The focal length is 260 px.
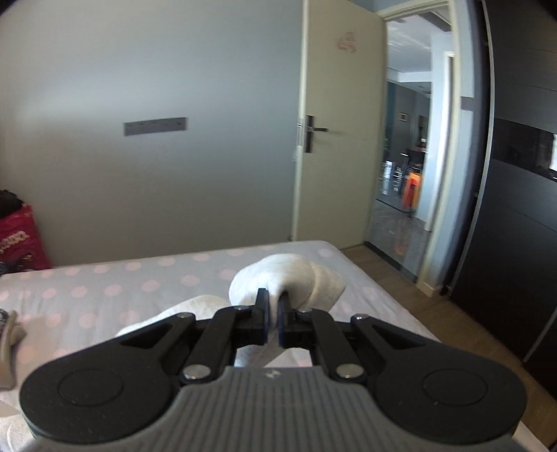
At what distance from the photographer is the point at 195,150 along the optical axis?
1.616 meters

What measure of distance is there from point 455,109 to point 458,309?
1332 millimetres

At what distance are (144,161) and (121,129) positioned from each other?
0.918 ft

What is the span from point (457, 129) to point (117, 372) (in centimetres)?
180.4

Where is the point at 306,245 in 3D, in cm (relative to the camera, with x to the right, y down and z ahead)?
(15.1, 5.7, 122.8)

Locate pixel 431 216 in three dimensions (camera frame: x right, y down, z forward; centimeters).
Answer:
(188.0, -20.6, 270.4)

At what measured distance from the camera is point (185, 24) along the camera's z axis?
1233mm

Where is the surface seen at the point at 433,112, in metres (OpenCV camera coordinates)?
(1.853, -1.411, 2.371)

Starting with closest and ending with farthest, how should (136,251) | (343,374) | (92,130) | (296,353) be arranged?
(343,374)
(296,353)
(92,130)
(136,251)

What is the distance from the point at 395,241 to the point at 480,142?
1477mm

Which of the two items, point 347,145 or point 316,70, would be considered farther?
point 347,145

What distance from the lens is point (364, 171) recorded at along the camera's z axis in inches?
78.37

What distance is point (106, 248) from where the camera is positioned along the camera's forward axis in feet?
5.313

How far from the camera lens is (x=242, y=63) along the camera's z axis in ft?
4.810

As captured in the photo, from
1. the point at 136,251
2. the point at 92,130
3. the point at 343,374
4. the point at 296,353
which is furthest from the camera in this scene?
the point at 136,251

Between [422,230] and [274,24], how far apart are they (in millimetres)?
2613

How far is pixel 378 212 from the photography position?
3301 millimetres

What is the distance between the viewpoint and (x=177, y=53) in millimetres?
1313

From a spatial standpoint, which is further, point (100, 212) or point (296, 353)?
point (100, 212)

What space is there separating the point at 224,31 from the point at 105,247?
68.07 inches

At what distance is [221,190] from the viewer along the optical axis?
5.774 ft

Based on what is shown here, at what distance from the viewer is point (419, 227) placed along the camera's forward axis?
109.09 inches

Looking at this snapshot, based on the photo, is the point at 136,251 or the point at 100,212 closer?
the point at 100,212
